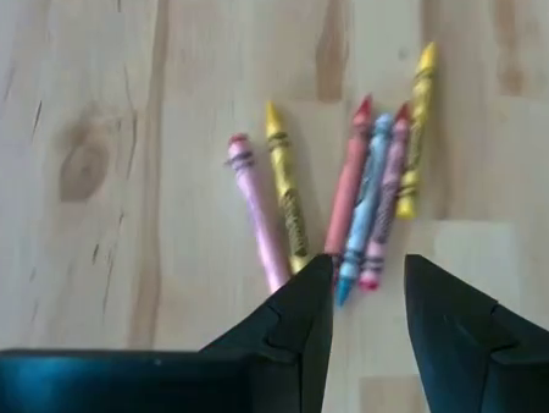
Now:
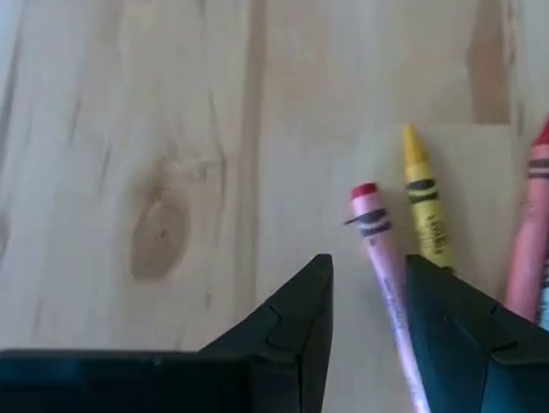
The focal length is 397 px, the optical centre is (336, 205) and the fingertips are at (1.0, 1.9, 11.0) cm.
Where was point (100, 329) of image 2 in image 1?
[34, 238]
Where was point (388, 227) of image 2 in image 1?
[253, 164]
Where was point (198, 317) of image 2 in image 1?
[113, 229]
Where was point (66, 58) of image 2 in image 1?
[1, 34]
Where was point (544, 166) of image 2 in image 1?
[360, 130]
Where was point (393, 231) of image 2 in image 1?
[256, 166]
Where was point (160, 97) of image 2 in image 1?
[83, 68]
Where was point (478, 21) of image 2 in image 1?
[324, 29]
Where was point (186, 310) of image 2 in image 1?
[103, 225]
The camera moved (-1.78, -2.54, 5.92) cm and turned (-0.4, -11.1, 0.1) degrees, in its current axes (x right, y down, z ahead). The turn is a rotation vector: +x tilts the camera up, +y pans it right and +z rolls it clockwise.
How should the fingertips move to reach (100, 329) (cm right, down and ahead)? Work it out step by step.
In image 1: (34, 238)
Lens distortion: small
Corrected for the turn = (34, 238) rotated by (0.4, 11.1, -0.1) degrees = (141, 232)
Shift in y = 232 − 329 = -97 px
Pixels from centre = 232 − 205 = 27 px
Depth = (focal length × move down − pixels from centre × move ahead) / shift = (397 × (-2.54) − 27 × 5.92) / (-97) = (-1008.38 − 159.84) / (-97) = -1168.22 / (-97) = 12.0 cm
Right of the camera = (x − centre x) × depth / focal length = (100 − 336) × 12.0 / 397 = -7.1 cm
Down from the camera = (y − centre y) × depth / focal length = (329 − 205) × 12.0 / 397 = 3.7 cm
From the fingertips = (right, down, depth) − fingertips = (-7.1, 3.7, 12.0) − (1.0, 1.9, 11.0) = (-8.1, 1.8, 1.0) cm
Between the fingers? no
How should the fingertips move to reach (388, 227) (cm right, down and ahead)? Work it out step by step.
In image 1: (253, 164)
Lens distortion: small
Corrected for the turn = (253, 164) rotated by (0.4, 11.1, -0.1) degrees = (331, 162)
Shift in y = 162 − 227 = -65 px
Pixels from centre = 162 − 205 = -43 px
Depth = (focal length × move down − pixels from centre × move ahead) / shift = (397 × (-2.54) − (-43) × 5.92) / (-65) = (-1008.38 − (-254.56)) / (-65) = -753.82 / (-65) = 11.6 cm
Right of the camera = (x − centre x) × depth / focal length = (388 − 336) × 11.6 / 397 = 1.5 cm
Down from the camera = (y − centre y) × depth / focal length = (227 − 205) × 11.6 / 397 = 0.6 cm
From the fingertips = (right, down, depth) − fingertips = (1.5, 0.6, 11.6) − (1.0, 1.9, 11.0) = (0.5, -1.3, 0.6) cm
Between the fingers? maybe
